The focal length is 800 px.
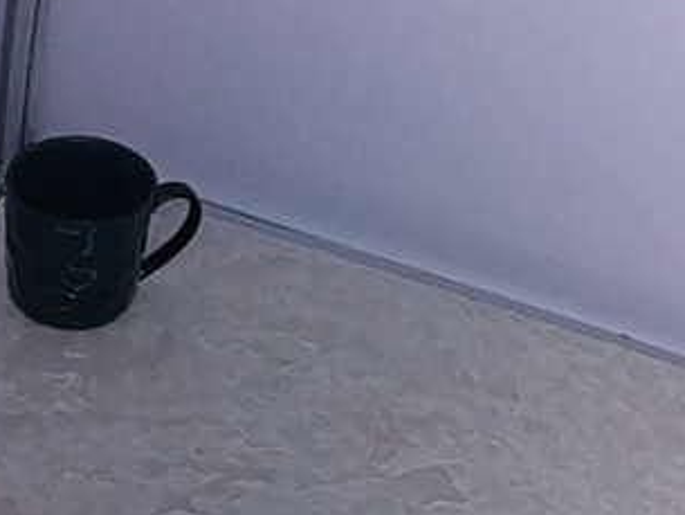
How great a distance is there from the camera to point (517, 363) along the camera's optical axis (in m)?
0.556

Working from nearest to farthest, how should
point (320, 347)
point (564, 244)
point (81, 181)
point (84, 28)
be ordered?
point (81, 181)
point (320, 347)
point (84, 28)
point (564, 244)

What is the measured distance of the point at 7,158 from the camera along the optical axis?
58.4 cm

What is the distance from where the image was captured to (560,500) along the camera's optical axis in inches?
18.08

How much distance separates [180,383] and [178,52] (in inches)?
9.63

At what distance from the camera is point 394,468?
17.55 inches

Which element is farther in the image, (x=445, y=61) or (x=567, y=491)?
(x=445, y=61)

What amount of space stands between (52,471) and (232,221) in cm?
27.3

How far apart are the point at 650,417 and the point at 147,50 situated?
1.501ft

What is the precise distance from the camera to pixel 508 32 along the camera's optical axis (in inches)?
20.54

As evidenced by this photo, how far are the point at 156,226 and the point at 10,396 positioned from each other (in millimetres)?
190

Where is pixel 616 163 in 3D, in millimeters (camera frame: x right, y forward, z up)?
(202, 564, 73)

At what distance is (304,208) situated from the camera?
61.9 cm

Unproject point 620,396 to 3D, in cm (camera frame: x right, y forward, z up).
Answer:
(20.7, 56.1, -10.3)

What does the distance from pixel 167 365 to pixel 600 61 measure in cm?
35.1

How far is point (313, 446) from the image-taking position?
1.454 feet

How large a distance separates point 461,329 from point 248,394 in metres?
0.181

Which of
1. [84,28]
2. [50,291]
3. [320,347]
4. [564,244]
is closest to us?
[50,291]

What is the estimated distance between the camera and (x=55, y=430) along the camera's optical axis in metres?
0.401

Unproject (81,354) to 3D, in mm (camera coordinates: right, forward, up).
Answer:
(-154, 449, -54)

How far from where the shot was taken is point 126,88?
1.891 feet

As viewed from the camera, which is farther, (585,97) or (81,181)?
(585,97)
